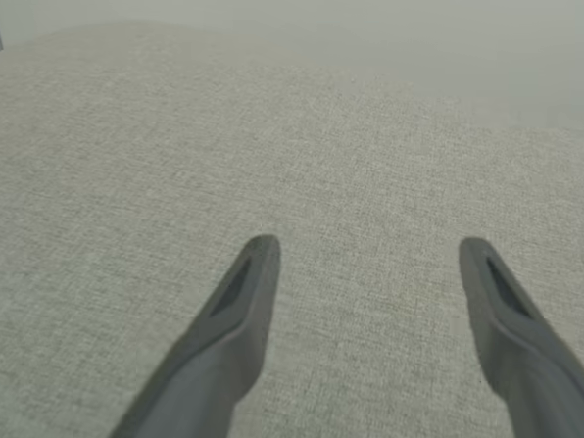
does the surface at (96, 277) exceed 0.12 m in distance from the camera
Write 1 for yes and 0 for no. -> 1
